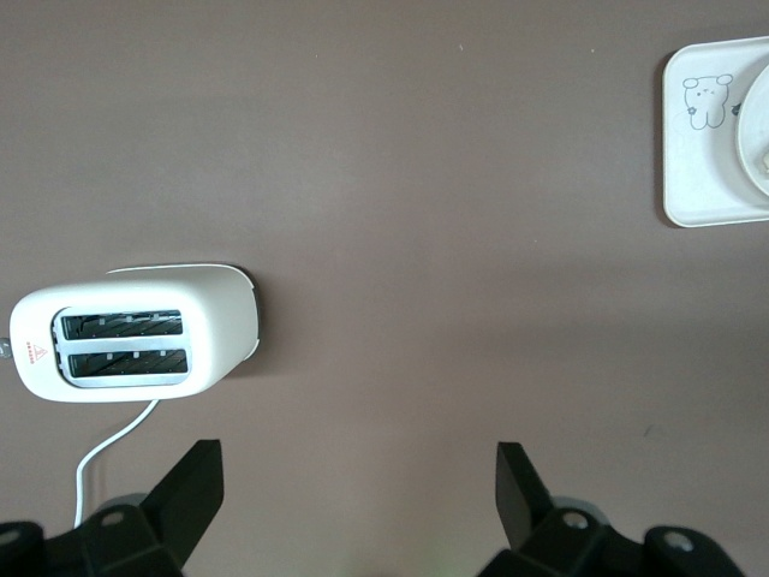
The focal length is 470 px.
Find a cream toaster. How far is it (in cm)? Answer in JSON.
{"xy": [132, 331], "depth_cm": 50.9}
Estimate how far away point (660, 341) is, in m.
0.63
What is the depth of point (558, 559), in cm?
8.9
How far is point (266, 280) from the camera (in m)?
0.63
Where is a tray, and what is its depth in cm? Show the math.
Location: (704, 158)
Endpoints: (715, 42), (715, 224)
Size in the image = 224 - 42 = 182 px
Real size ≈ 22.0 cm
Depth = focal length * real size / size in the image = 470 * 22.0 / 182 = 56.8 cm
